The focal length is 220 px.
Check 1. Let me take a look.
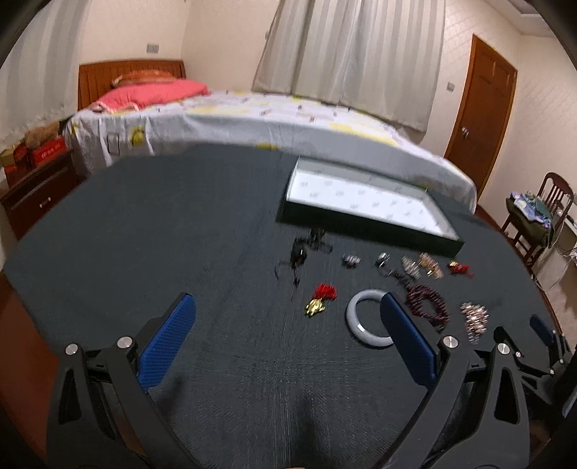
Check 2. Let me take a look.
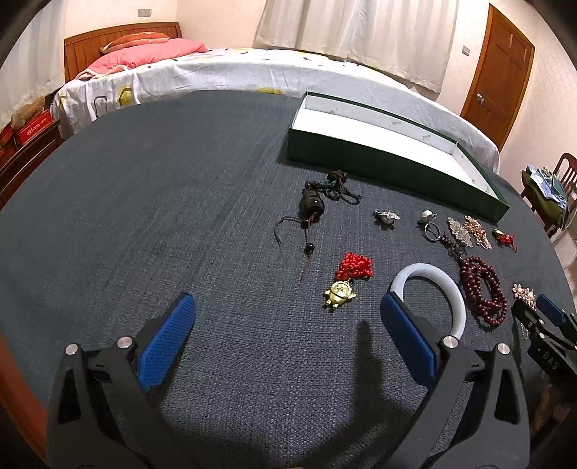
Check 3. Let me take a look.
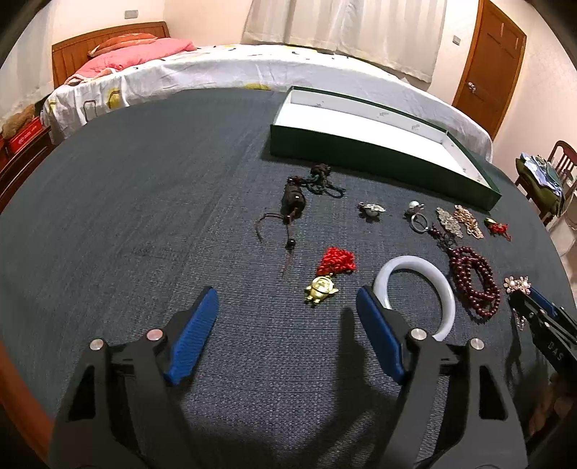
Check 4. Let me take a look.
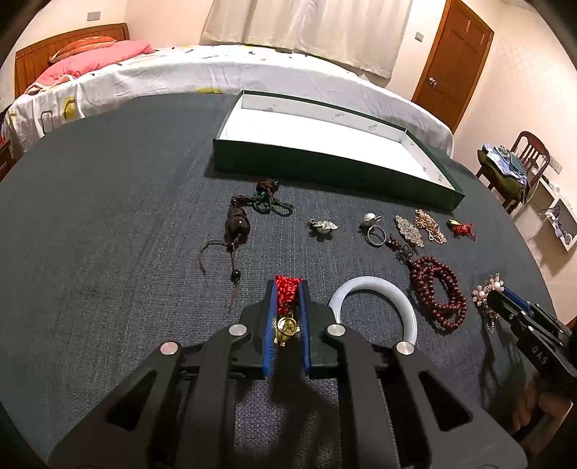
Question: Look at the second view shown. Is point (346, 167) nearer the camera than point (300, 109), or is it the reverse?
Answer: point (346, 167)

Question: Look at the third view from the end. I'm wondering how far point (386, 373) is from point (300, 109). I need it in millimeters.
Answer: 326 millimeters

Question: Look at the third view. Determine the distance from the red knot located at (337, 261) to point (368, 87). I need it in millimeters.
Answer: 581 millimeters

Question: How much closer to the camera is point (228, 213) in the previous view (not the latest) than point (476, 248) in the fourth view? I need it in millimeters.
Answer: 58 millimeters

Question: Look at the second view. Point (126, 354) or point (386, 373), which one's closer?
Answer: point (126, 354)

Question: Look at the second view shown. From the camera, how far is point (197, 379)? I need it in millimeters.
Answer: 86 millimeters

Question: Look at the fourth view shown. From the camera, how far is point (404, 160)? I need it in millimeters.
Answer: 333 millimeters

